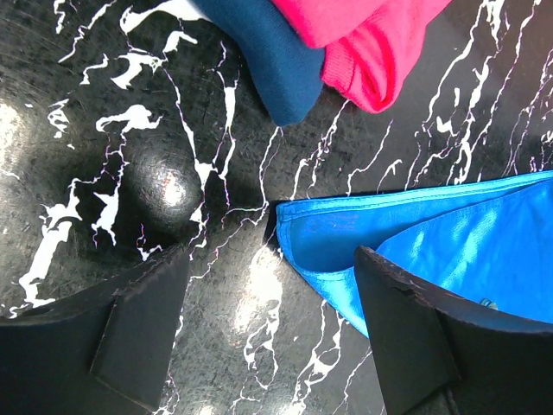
Question: Do you think the point at (148, 38) or the point at (73, 370) is closer to the camera?
A: the point at (148, 38)
B: the point at (73, 370)
Answer: B

Question: Tell me how far it is between the point at (365, 34) and the point at (246, 161).
A: 4.6 cm
B: 7.6 cm
Answer: B

Question: How far does the point at (365, 34) lie from the point of view of this shot?
A: 14.5 cm
B: 53.0 cm
C: 27.7 cm
Answer: A

Question: Estimate depth: the point at (321, 109).
A: 4.5 cm
B: 2.3 cm
C: 8.7 cm
D: 16.9 cm
Answer: D

Question: What is the distance between the camera and the point at (356, 79)?
A: 15.5 cm
B: 10.5 cm
Answer: A

Question: What's the depth to the point at (307, 136)?
A: 96.3 cm
B: 30.2 cm
C: 53.9 cm
D: 16.9 cm
Answer: D

Question: Under 37 cm from the camera, the point at (246, 161)?
A: Yes
B: No
Answer: A

Question: If you stretched a string from the point at (307, 136) straight to the point at (73, 370), how long would it be?
A: 7.8 cm
B: 4.5 cm
C: 23.9 cm
D: 13.7 cm
Answer: D

